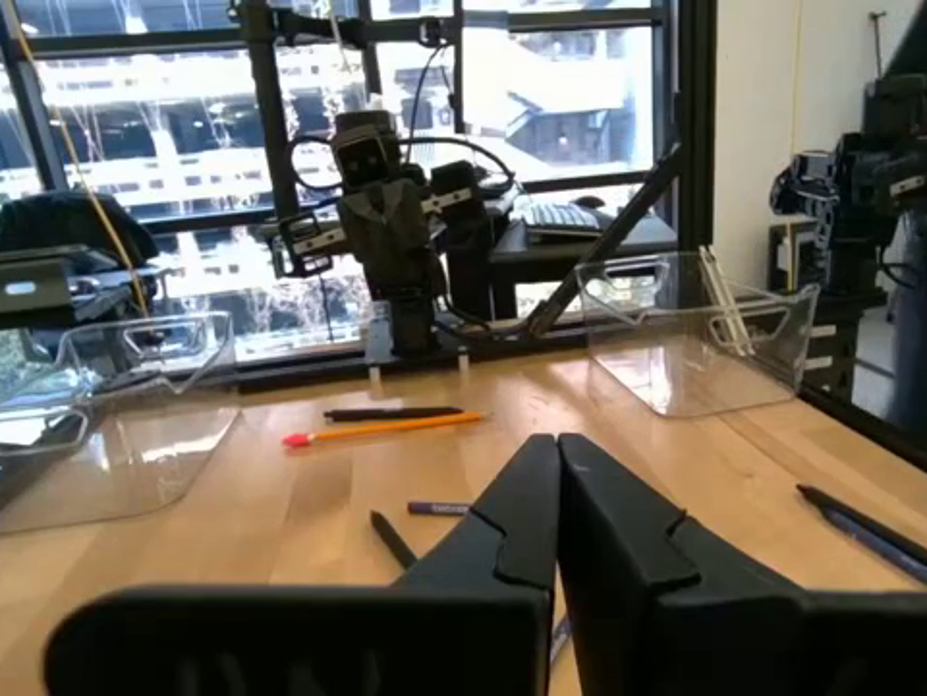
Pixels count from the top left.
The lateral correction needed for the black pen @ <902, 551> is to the right.
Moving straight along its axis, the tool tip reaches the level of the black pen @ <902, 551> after 21.3 centimetres.
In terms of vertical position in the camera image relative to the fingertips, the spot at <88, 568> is further down.
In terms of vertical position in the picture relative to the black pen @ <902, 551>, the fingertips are further up.
